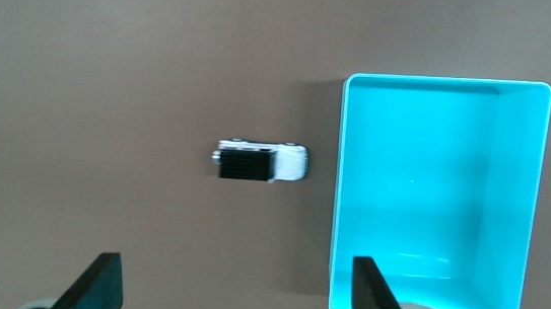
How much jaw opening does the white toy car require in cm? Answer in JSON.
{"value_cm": 5.1}
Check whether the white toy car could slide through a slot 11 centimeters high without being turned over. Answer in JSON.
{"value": true}
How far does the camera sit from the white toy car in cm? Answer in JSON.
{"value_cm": 54.7}
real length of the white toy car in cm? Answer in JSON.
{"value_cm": 13.6}
